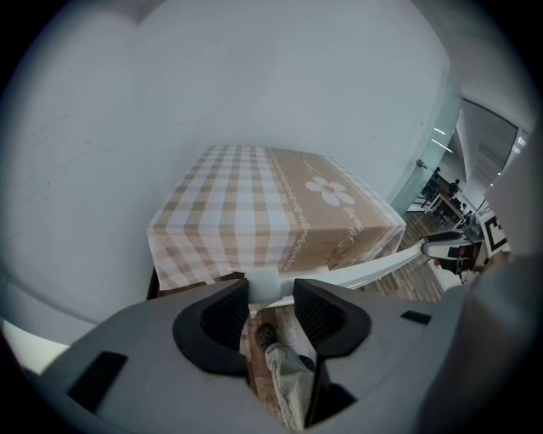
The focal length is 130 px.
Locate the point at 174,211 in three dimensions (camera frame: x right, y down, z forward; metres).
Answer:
(-0.217, -0.012, 0.245)

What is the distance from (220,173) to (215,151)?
24.8cm

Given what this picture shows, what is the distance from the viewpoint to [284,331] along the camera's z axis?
2.124ft

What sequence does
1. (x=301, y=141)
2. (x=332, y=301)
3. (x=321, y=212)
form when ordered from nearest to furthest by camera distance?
(x=332, y=301), (x=321, y=212), (x=301, y=141)

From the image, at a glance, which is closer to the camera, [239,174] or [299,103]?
[239,174]

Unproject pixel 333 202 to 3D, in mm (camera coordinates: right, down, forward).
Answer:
(188, -45, 365)

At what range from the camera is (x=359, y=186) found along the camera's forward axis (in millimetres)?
505

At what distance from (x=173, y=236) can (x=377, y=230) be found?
54.4cm

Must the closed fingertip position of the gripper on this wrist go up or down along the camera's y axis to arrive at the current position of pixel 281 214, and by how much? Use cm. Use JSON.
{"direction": "up", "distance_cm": 5.8}

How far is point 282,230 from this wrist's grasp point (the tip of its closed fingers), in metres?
0.156

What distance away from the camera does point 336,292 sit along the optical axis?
0.072 metres

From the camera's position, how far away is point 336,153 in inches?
32.83

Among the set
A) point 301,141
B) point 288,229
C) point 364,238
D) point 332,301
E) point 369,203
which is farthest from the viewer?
point 301,141

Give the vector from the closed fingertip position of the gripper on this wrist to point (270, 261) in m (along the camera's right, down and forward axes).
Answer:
(-0.013, 0.072, 0.236)

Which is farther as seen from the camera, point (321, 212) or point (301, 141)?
point (301, 141)

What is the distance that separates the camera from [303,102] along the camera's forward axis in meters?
0.584

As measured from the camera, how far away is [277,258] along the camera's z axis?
1.121 ft

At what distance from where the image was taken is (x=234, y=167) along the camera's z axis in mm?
434

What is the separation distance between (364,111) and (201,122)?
1070 mm

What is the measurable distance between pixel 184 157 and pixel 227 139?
11.70 inches

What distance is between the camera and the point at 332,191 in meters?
0.415

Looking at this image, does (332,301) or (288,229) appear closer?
(332,301)

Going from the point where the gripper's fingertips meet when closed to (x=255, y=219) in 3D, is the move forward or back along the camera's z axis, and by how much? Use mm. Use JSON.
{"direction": "forward", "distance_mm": 158}

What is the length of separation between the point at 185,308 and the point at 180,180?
39.9cm

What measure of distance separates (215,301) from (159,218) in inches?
10.62

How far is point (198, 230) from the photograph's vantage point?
22.8 cm

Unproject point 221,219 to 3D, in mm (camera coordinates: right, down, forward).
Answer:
(-105, 5, 252)
